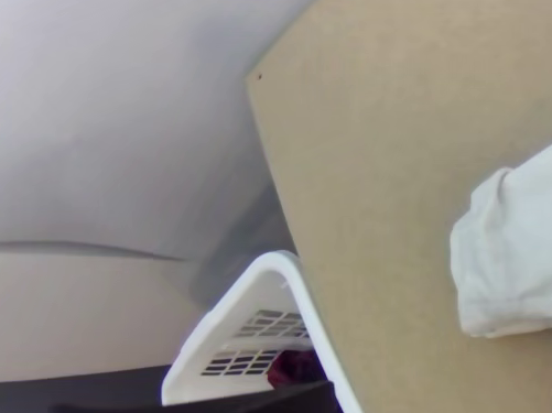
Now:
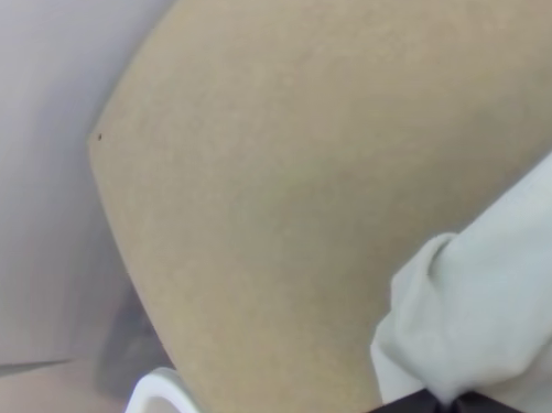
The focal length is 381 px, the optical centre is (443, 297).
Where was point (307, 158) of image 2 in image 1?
[429, 115]
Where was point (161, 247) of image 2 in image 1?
[307, 161]
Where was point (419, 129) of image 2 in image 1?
[504, 107]
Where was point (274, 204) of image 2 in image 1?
[401, 142]
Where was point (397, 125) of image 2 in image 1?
[491, 103]
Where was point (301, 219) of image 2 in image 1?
[418, 154]
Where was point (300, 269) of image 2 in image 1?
[410, 185]
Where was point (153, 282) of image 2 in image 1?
[294, 185]
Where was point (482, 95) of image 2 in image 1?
[548, 91]
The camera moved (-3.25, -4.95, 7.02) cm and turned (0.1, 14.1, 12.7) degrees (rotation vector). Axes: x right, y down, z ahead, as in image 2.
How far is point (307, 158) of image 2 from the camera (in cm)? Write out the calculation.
Same point in image 1: (429, 115)
Lens distortion: too large to triangulate
Estimated depth ≈ 16.3 cm
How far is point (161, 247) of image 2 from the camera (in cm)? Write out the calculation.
Same point in image 1: (307, 161)
Lens distortion: too large to triangulate
Estimated depth ≈ 18.9 cm
